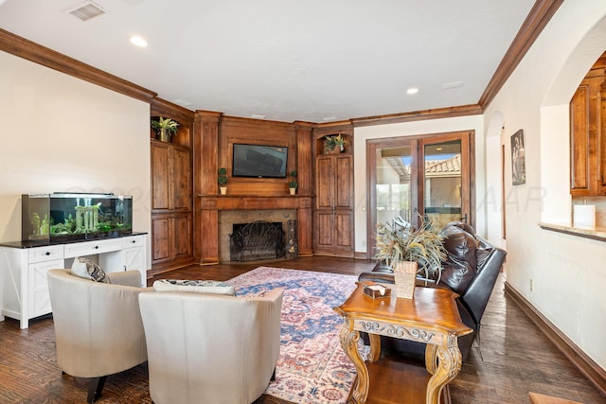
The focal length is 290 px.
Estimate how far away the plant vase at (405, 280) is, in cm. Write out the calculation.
Edges: (407, 261), (402, 298)
Physical span ≈ 23.4 cm
Span in pixels = √((407 - 402)² + (298 - 261)²) = 37 px
Distance = focal length × physical span / span in pixels = 290 × 23.4 / 37 = 183.4 cm
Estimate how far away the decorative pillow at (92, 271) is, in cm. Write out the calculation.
Edges: (70, 268), (109, 279)
Physical span ≈ 27.5 cm
Span in pixels = √((109 - 70)² + (279 - 268)²) = 41 px
Distance = focal length × physical span / span in pixels = 290 × 27.5 / 41 = 194.5 cm
